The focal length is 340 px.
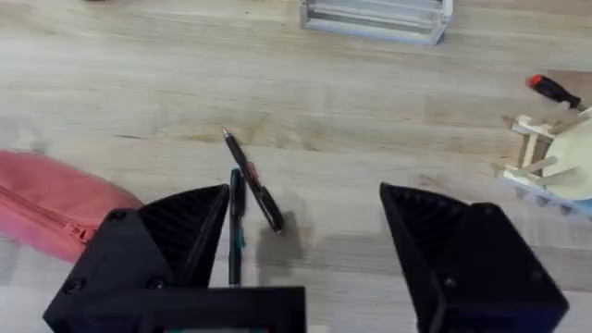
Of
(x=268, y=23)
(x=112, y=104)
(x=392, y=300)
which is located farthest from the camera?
(x=268, y=23)

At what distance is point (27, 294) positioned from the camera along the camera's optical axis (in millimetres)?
366

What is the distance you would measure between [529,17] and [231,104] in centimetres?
41.9

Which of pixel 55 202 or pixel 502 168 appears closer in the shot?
pixel 55 202

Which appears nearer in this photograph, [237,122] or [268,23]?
[237,122]

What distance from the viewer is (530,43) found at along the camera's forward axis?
447 mm

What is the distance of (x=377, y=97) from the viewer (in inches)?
16.79

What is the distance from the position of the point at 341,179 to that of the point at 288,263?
11.2 centimetres

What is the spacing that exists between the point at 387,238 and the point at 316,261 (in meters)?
0.083

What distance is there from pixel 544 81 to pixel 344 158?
0.864 feet

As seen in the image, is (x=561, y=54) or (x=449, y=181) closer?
(x=449, y=181)

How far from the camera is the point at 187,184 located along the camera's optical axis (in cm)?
39.8

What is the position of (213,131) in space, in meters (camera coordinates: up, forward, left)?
(0.037, 0.415, 0.106)

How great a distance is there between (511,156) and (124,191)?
45.9 centimetres

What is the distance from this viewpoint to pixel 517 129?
1.332ft

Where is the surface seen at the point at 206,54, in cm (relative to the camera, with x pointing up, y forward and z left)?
(14.2, 44.7, 12.3)

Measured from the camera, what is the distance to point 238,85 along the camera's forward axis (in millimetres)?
433

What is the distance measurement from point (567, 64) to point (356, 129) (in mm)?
292

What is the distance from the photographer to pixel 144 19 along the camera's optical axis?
463 mm

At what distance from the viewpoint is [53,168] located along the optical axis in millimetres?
358

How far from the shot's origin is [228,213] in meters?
0.386

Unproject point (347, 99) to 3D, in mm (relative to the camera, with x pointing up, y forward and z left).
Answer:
(78, 426, -60)

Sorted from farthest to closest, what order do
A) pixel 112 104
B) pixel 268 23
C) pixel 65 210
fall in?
pixel 268 23
pixel 112 104
pixel 65 210
